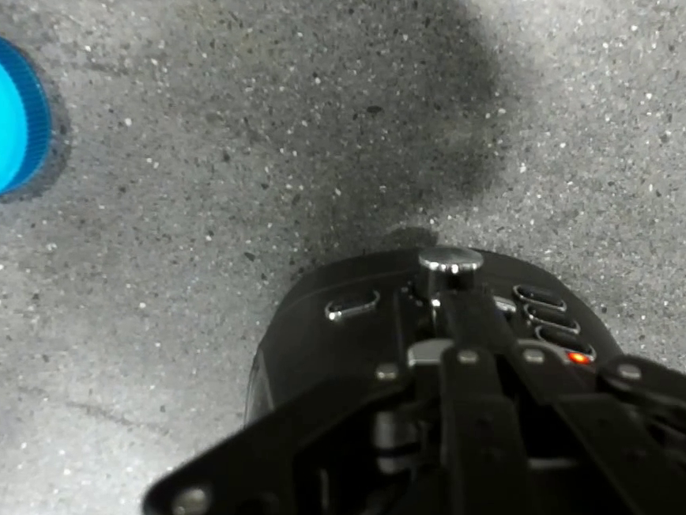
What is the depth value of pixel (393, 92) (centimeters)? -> around 24.8 cm
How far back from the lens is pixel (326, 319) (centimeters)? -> around 20.6 cm
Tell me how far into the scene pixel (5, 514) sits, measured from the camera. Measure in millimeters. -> around 317 mm
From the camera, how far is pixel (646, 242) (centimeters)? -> around 27.4 cm
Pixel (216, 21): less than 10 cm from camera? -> no
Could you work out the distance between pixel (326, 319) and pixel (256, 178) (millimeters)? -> around 84 mm
